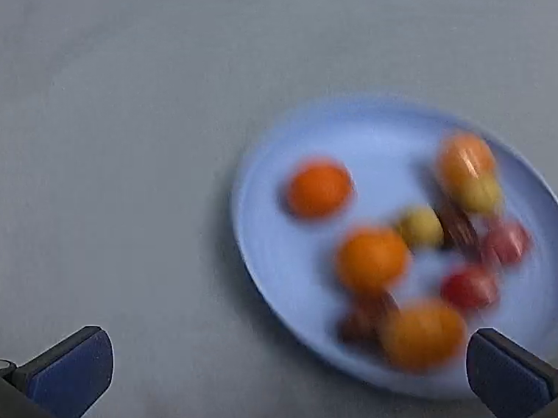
To reach the blue plate at column 389, row 142, the small yellow-green fruit at column 478, row 195 would have to move horizontally in the image, toward the left.
If the robot picked up the orange at column 372, row 258, it would carry it to the small yellow-green fruit at column 478, row 195 by moving it to the right in the frame.
Sliding the orange at column 372, row 258 over to the small yellow-green fruit at column 478, row 195 would move it in the image in this vertical direction: up.
